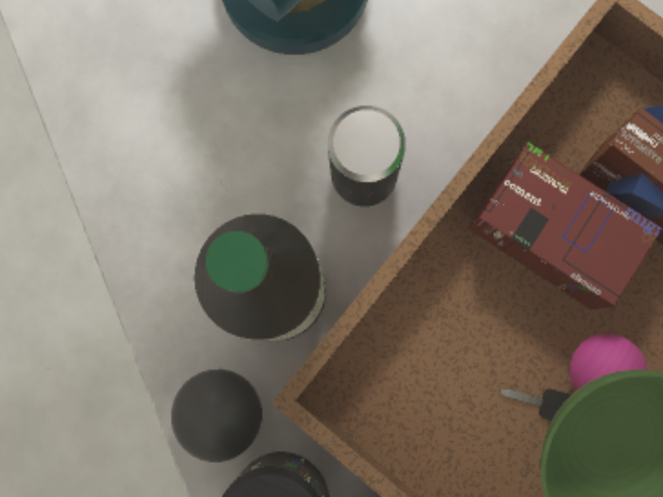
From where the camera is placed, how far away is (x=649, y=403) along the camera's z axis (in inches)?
29.65

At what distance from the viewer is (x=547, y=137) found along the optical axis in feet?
2.707

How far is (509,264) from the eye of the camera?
2.679 feet

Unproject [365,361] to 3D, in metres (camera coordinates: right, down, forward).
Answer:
(0.026, 0.086, 0.812)

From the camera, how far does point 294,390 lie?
74.0 centimetres

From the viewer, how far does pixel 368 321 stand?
81.5 cm

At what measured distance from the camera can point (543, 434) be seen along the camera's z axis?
0.804 meters

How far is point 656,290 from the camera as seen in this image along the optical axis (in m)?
0.812

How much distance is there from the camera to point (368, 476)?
0.733m

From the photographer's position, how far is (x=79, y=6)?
846 mm
